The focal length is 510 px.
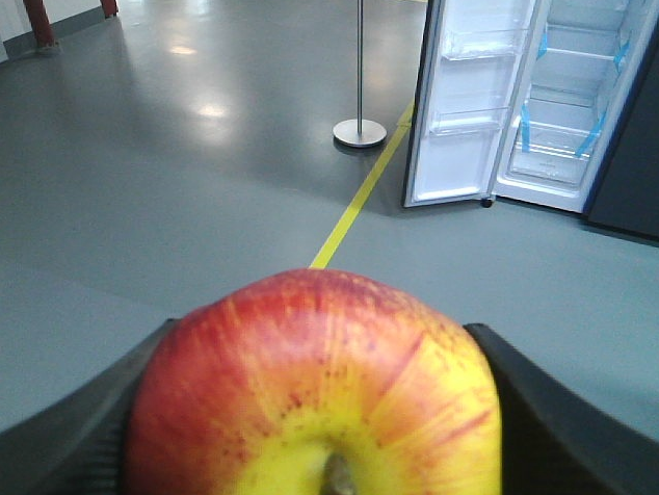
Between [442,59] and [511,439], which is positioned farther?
[442,59]

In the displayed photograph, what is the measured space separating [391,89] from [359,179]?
1.065 m

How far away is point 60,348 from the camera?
155.6 cm

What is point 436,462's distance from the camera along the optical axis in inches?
3.36

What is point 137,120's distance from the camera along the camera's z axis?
2.743 meters

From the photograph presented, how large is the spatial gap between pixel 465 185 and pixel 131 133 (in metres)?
1.688

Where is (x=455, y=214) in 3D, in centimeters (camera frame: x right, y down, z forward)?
(52.1, -13.5, 211.7)

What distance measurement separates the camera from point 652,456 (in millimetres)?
70

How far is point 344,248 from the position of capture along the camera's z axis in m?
1.938

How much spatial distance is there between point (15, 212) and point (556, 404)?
2.391 meters

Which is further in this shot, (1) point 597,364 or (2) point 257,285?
(1) point 597,364

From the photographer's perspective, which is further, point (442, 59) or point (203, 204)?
point (203, 204)

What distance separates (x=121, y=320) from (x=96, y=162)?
1.070 meters

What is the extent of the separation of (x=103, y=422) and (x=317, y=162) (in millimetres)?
2387

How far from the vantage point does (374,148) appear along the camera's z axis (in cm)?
255.2

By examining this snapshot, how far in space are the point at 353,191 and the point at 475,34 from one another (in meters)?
0.822

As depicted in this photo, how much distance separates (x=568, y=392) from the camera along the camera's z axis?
0.301 feet

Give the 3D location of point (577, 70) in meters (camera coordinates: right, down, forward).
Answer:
(1.056, -0.758, 2.181)

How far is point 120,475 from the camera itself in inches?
3.39

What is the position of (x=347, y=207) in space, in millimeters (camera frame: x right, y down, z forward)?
(75, -168, 2146)

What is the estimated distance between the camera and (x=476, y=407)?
0.090m

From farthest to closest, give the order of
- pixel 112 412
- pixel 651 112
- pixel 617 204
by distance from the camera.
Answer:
pixel 617 204 > pixel 651 112 > pixel 112 412

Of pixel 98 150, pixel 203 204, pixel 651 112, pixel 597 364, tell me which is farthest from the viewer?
pixel 98 150
